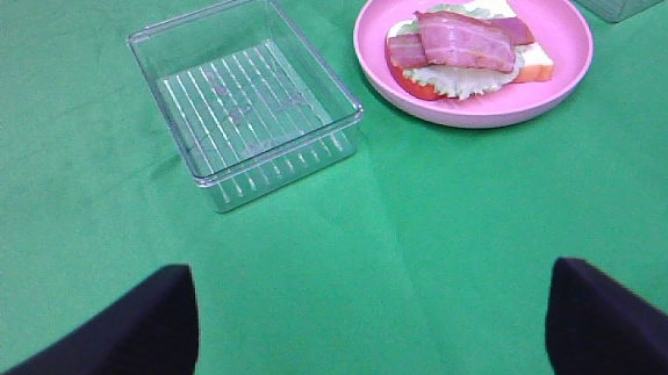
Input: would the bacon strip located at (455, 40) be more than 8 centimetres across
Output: No
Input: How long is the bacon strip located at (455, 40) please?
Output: 7.9 centimetres.
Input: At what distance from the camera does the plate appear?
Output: Approximately 54.2 centimetres.
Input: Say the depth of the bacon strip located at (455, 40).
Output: About 46.9 centimetres.
